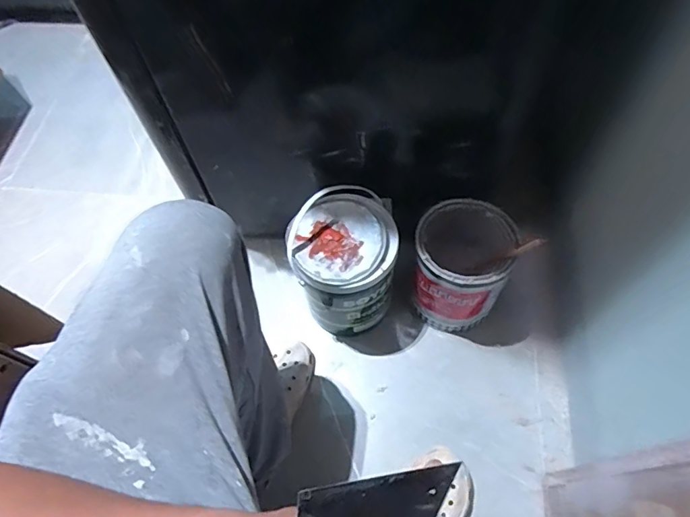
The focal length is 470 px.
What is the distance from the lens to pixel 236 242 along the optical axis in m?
0.461

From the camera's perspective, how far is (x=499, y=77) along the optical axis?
31.05 inches

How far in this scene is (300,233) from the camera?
722mm

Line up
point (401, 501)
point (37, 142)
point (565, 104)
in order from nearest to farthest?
1. point (401, 501)
2. point (565, 104)
3. point (37, 142)

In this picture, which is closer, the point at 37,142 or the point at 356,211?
the point at 356,211

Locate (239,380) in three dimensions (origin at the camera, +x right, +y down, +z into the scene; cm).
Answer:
(-10.5, 12.2, 46.7)

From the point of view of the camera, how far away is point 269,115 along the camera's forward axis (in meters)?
0.733

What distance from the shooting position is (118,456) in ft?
1.267

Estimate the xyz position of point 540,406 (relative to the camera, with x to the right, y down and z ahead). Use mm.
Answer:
(333, 252, 796)

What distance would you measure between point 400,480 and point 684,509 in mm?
319

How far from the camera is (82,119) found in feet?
3.672

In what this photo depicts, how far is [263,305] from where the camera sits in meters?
0.901

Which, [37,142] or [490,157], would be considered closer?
[490,157]

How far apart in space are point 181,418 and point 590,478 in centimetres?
51.0

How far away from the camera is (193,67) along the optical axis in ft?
2.044

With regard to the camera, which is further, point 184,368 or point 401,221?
point 401,221

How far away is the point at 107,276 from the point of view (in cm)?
42.2

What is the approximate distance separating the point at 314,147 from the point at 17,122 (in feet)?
2.834

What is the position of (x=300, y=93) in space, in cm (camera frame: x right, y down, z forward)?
(-6.9, -26.0, 73.4)

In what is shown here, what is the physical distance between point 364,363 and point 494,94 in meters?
0.525

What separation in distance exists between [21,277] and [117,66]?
71.3cm

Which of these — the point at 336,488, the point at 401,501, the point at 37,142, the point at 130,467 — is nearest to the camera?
the point at 336,488

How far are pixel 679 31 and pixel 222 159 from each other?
72.1 cm
